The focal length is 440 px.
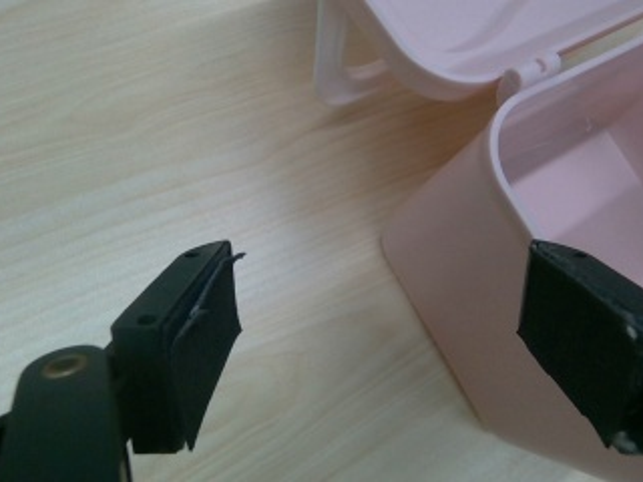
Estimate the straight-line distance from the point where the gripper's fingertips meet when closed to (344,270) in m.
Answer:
0.137

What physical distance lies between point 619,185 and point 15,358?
1.249 feet

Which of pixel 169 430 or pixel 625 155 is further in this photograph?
pixel 625 155

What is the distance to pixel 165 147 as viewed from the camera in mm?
244

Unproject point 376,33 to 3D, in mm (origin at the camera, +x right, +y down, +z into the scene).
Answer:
(20, -74, 154)

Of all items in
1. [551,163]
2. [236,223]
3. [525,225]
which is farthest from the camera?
[551,163]

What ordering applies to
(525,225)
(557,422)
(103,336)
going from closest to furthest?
(525,225) < (557,422) < (103,336)

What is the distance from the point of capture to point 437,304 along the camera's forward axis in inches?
8.72

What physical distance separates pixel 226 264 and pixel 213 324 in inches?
0.53

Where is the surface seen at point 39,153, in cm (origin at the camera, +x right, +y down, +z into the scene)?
(-14.5, -4.5, 22.8)

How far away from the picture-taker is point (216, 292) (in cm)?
8.8

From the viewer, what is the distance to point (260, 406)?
0.224 m

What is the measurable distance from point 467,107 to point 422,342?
0.530ft

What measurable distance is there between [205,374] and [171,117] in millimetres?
201

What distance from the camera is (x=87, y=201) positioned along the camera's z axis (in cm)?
22.8

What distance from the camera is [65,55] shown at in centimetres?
24.3

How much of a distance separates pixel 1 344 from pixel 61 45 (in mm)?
161

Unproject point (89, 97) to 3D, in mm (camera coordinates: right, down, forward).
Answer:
(-126, -78, 240)

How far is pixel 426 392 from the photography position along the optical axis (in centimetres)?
24.4

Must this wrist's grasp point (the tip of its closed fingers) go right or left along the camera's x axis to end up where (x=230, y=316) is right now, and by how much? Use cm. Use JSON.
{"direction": "left", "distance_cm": 3.3}

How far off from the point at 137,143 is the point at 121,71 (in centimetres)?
4.5

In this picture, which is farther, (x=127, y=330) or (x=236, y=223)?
(x=236, y=223)

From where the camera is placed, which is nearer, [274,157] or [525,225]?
[525,225]

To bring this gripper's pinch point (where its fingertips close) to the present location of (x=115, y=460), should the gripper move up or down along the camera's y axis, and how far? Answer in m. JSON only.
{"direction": "down", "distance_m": 0.017}

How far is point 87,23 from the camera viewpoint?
0.250 meters

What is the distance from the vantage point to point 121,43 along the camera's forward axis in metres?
0.251

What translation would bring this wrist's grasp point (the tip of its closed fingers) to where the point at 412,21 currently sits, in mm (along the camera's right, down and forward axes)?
(25, -99, 66)
